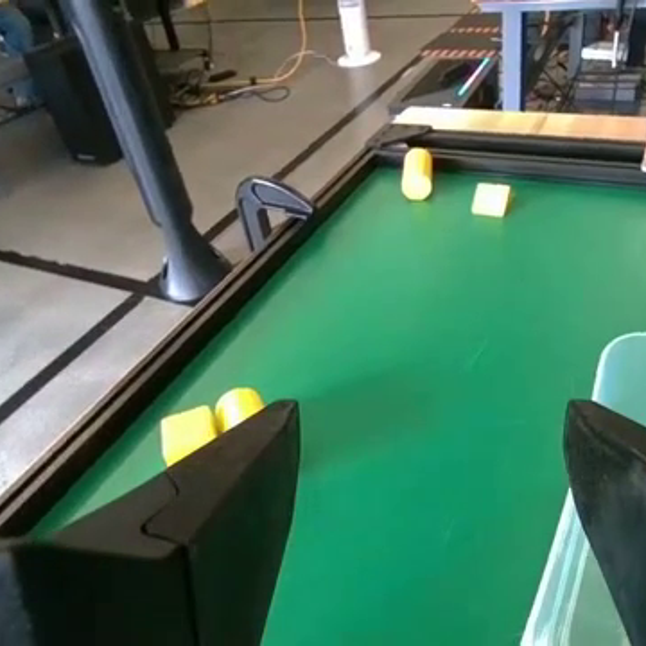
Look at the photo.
> Give the sideways, vertical and forward/back distances from the fingertips to the yellow block at (189, 429).
Left by 12.8cm; down by 11.9cm; forward by 20.7cm.
